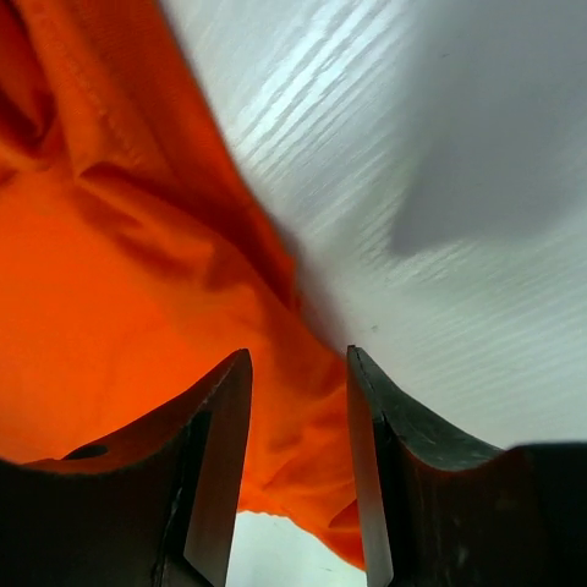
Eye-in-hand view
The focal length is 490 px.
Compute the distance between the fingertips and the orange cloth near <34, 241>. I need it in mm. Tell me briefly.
I estimate 142 millimeters.
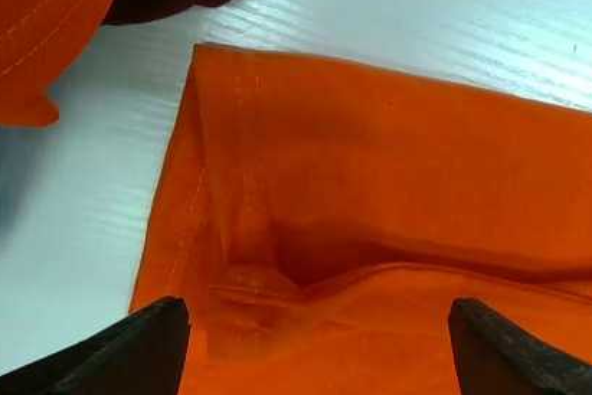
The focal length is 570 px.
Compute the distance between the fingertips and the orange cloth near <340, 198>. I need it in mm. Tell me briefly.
I estimate 68 millimeters.
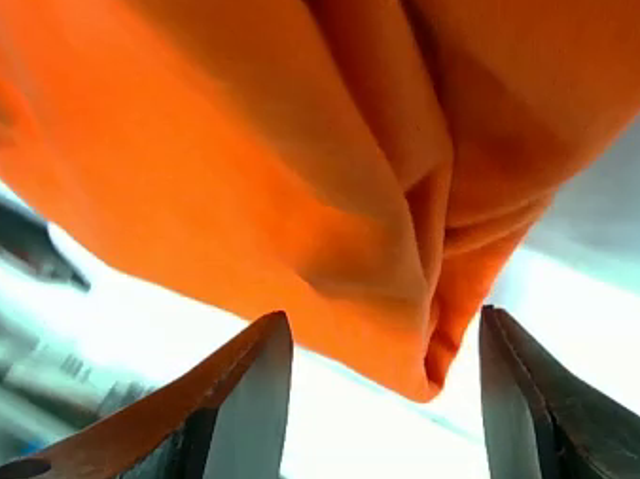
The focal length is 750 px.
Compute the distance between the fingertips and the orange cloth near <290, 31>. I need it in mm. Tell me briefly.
I estimate 66 millimeters.
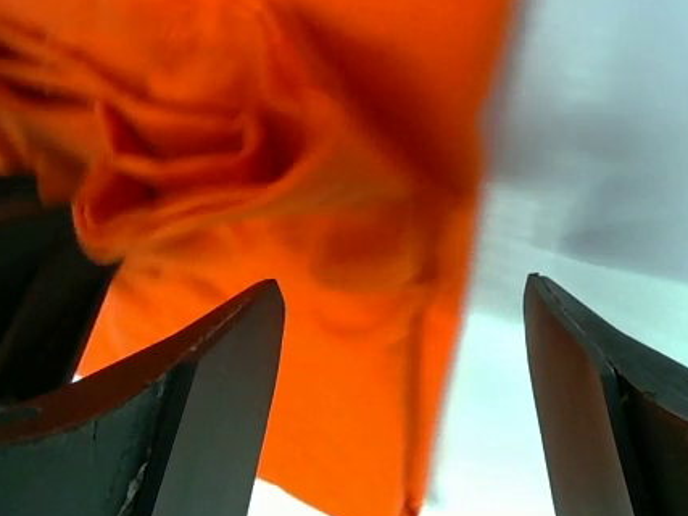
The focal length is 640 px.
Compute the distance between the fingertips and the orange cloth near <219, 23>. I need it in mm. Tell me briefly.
I estimate 74 millimeters.
